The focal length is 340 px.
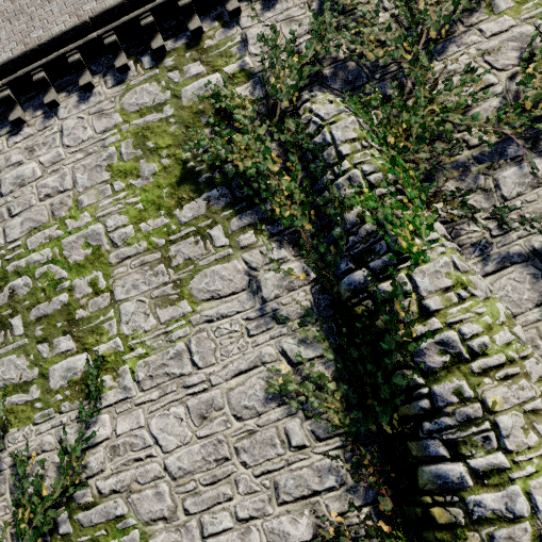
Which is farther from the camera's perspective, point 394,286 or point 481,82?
point 481,82

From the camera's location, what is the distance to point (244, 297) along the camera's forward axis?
22.9ft

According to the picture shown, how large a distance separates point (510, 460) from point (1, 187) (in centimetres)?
1162

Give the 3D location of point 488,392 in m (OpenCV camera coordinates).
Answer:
(3.16, 1.80, 5.08)

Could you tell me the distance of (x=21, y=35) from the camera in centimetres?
864

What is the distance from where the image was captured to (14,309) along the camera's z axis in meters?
7.41

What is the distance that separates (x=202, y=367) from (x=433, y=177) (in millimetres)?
5759

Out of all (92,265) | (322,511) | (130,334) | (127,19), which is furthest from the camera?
(127,19)

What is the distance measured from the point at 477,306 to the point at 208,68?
7.69m

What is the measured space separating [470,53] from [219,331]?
7.79m

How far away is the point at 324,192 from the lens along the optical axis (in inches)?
276

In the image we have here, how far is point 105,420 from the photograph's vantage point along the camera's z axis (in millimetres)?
6611

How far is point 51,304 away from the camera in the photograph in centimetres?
736

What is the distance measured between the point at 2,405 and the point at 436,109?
10.4 meters

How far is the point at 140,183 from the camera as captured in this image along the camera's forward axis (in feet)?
25.8

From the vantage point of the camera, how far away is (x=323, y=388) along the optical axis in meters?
6.39

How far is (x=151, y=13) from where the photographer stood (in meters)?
8.56

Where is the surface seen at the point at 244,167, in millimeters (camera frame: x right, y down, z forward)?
(-580, -2110, 7253)

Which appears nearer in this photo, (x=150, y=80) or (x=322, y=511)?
(x=322, y=511)

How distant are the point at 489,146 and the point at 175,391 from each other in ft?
25.2

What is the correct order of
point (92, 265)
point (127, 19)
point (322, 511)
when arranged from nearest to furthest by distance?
point (322, 511), point (92, 265), point (127, 19)

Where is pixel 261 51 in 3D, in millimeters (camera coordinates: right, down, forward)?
(-247, -4790, 7927)

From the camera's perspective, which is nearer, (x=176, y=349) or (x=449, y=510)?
(x=449, y=510)
